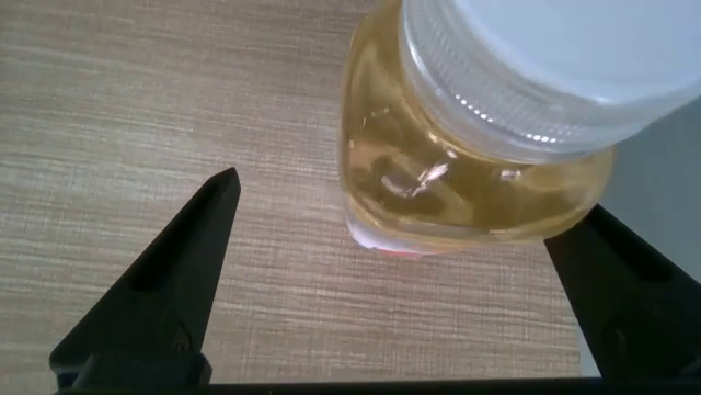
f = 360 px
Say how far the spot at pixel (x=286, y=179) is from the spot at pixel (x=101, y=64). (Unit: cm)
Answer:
Roughly 15.0 cm.
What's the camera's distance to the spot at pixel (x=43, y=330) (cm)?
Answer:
I'd estimate 20.3 cm.
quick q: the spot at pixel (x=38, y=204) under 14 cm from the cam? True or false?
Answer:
False
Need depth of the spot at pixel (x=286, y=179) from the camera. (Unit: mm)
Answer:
That's 224 mm.
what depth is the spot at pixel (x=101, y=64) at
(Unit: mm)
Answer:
Roughly 239 mm from the viewpoint.
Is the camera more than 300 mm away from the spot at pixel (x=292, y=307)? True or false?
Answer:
False
